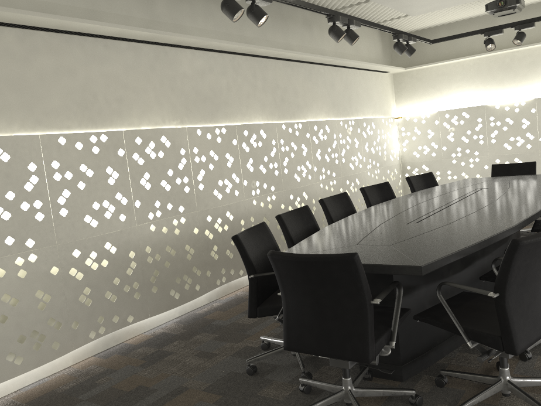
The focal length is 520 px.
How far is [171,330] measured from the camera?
12.0ft

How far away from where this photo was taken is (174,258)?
3.84 m

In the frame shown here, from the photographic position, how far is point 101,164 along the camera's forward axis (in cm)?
337

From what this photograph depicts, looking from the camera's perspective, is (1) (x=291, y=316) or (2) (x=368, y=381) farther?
(2) (x=368, y=381)

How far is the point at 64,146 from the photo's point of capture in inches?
125

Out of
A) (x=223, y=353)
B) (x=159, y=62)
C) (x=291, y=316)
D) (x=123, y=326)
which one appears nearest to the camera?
(x=291, y=316)

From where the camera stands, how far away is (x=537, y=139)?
20.7 ft

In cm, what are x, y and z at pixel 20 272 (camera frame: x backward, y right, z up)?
(-297, -142, -40)

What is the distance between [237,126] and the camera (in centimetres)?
447

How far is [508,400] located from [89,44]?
122 inches

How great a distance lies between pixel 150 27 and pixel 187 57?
0.39 metres

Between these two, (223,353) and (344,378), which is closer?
(344,378)

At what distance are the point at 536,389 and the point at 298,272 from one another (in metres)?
1.19

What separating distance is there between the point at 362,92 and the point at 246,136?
2.60m

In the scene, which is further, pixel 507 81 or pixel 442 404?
pixel 507 81

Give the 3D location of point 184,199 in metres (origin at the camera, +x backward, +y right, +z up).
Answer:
(-3.95, -0.65, 0.03)

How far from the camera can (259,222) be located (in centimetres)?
469

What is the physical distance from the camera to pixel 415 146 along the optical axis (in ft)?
23.6

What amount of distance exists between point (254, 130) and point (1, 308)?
2533mm

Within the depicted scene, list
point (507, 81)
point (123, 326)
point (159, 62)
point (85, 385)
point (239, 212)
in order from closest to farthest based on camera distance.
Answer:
point (85, 385)
point (123, 326)
point (159, 62)
point (239, 212)
point (507, 81)

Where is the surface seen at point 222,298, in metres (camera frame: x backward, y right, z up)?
(-4.29, -0.40, -0.79)

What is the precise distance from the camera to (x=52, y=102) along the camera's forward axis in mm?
3165

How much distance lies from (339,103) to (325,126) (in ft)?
1.96
